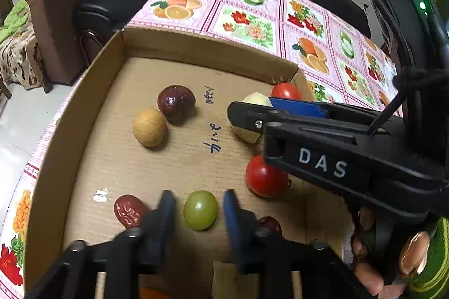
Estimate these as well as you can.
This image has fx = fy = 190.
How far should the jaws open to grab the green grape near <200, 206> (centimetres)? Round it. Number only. 2
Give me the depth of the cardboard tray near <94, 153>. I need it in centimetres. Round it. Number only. 14
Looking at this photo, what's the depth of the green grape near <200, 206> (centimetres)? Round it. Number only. 11
